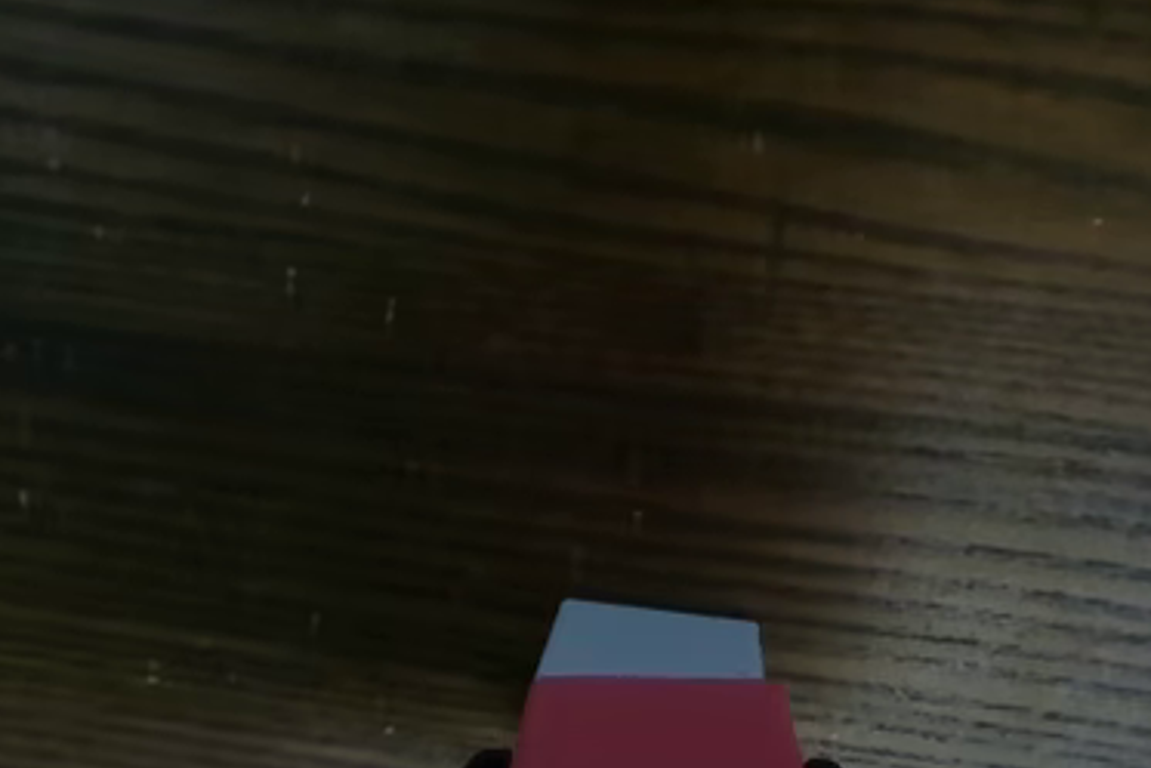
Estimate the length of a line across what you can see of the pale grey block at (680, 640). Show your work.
Actual size ≈ 2.7 cm
Edges: (547, 640), (760, 640)
Size in pixels = 760 - 547 = 213 px
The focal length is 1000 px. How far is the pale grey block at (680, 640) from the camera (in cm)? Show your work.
Depth = focal length × actual size / size in pixels = 1000 × 2.7 / 213 = 12.7 cm
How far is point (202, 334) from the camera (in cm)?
12.8
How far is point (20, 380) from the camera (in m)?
0.130
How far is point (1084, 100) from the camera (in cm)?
11.7
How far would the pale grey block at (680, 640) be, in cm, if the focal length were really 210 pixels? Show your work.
Depth = focal length × actual size / size in pixels = 210 × 2.7 / 213 = 2.7 cm
